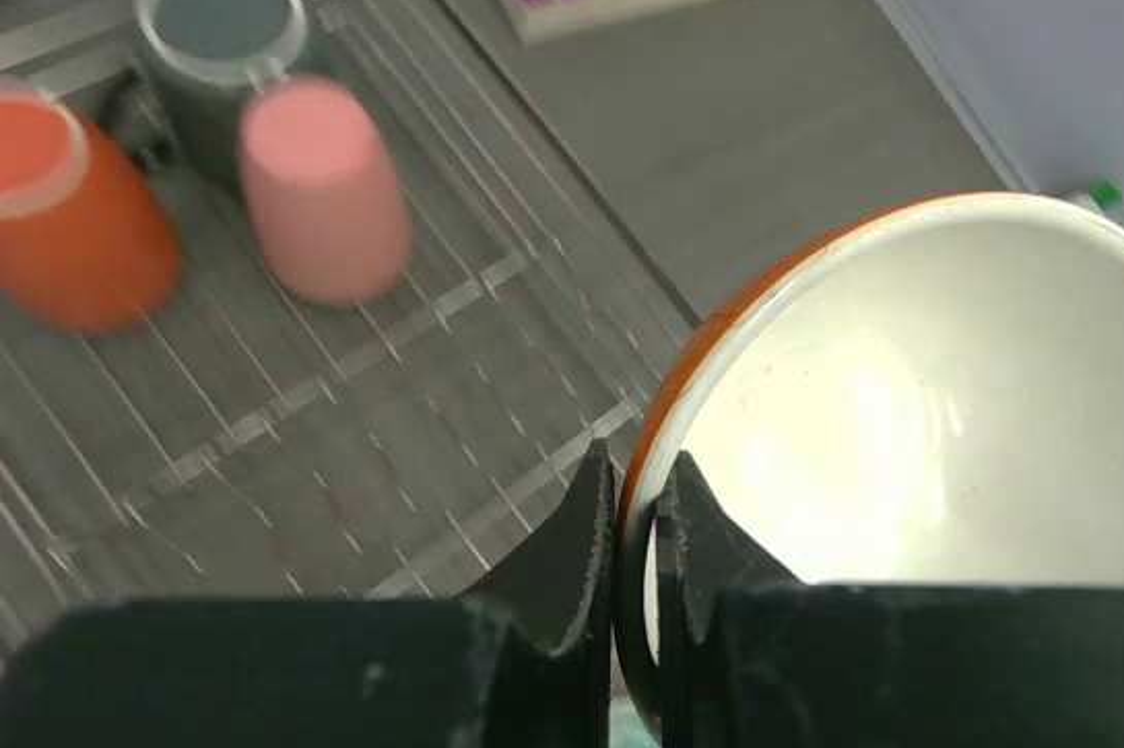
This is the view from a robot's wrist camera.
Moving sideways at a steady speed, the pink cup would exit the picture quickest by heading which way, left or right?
left

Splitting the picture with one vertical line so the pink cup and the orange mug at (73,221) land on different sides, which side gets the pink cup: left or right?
right

